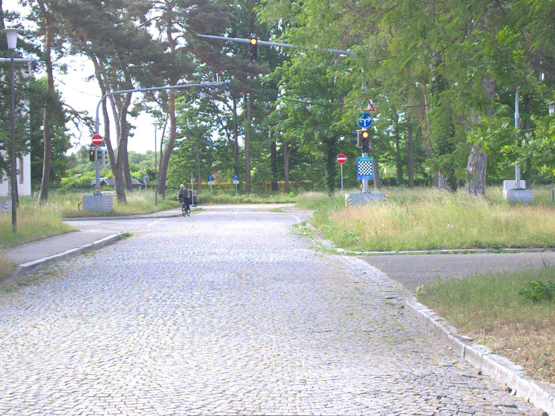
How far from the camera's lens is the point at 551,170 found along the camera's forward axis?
1146cm

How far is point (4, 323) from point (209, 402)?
5750mm

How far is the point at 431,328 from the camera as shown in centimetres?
1298

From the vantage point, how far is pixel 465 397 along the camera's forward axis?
8699 millimetres

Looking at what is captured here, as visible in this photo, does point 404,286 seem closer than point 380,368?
No

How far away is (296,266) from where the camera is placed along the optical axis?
21.8 metres

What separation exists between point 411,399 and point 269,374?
5.76 ft

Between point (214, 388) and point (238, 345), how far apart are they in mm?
2288

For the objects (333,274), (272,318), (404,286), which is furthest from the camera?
(333,274)

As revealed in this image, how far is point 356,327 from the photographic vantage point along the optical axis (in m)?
12.7

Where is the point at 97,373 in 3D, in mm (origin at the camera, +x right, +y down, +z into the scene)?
(-1446, 1323, 9525)

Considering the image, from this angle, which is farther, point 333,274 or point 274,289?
point 333,274

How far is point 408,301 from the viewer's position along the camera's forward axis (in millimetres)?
15944

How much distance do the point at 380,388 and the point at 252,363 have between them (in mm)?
1639

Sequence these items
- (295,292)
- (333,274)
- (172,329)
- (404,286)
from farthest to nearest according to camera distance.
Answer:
(333,274)
(404,286)
(295,292)
(172,329)

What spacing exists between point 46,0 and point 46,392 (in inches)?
2209

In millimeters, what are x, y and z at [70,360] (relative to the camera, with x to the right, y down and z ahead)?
(-1802, 1322, 10333)

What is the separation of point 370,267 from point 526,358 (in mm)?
12385

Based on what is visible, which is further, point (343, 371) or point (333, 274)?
point (333, 274)

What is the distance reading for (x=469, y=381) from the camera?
9297mm

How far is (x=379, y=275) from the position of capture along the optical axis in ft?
66.7

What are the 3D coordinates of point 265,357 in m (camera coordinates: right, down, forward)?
(-0.10, 1.30, 10.40)

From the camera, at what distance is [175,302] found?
1530 centimetres
